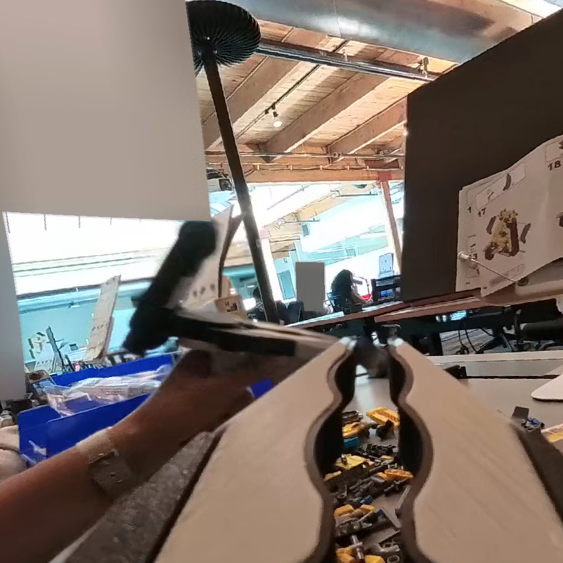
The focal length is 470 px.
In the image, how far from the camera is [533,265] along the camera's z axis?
439 mm

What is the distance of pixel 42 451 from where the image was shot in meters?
0.563

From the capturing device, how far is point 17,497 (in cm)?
34.8

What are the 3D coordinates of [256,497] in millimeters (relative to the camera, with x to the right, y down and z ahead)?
(-4, 37, 77)

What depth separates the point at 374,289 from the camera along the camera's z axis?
3.995 metres

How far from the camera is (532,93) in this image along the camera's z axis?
0.525 meters

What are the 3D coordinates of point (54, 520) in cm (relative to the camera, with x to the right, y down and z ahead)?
(-15.8, 17.3, 34.3)

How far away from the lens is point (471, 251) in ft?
1.734

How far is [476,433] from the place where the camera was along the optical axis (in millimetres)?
85

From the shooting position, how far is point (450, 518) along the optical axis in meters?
0.067

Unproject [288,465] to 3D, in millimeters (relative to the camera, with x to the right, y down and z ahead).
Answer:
(1, 34, 83)

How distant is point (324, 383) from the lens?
0.109m
